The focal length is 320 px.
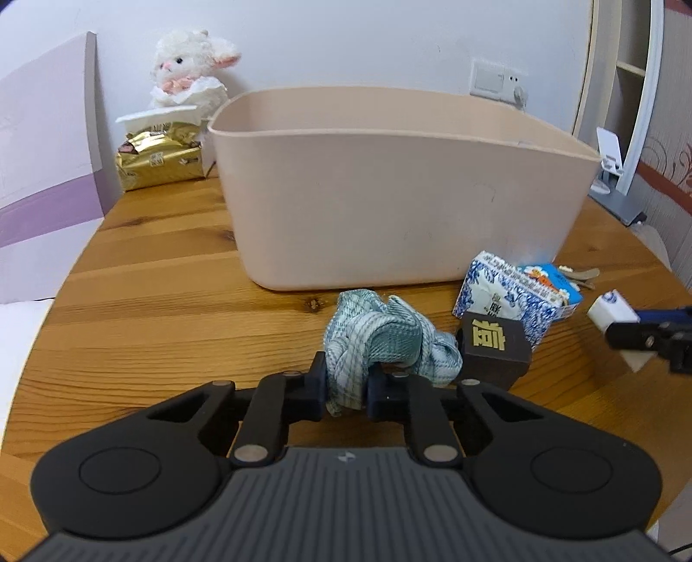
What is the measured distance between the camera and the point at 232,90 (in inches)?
20.33

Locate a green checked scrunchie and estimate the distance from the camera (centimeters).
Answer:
(381, 341), 12.4 centimeters

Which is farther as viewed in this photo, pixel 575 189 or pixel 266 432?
pixel 575 189

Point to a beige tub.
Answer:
(402, 190)

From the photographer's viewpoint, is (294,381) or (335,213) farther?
(335,213)

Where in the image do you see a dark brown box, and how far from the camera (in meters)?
[495, 350], 0.160 meters

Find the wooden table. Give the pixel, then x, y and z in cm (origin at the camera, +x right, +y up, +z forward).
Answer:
(151, 311), at (-15.0, -2.1, 21.5)

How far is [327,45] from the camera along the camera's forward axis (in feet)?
1.632

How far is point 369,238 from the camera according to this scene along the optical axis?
0.196 meters

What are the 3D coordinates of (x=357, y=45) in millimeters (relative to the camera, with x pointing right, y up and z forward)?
(20, 469, 507)

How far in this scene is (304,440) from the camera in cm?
15.4

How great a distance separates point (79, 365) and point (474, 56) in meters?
0.838

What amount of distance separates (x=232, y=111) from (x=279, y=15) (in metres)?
0.410

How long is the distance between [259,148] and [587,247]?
1.202 ft

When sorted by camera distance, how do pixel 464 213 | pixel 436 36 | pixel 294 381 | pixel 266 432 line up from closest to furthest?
pixel 266 432 → pixel 294 381 → pixel 464 213 → pixel 436 36

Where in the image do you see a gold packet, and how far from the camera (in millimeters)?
(159, 159), 360 millimeters

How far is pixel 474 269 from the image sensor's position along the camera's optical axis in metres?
0.194

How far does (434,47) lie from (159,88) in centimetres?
54.0

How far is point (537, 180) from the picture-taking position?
0.580 feet

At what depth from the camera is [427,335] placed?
0.138 meters

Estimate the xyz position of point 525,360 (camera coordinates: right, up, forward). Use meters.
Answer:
(0.097, -0.041, 0.154)

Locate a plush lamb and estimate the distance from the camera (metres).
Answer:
[186,69], 0.381 metres

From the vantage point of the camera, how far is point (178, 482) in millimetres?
47
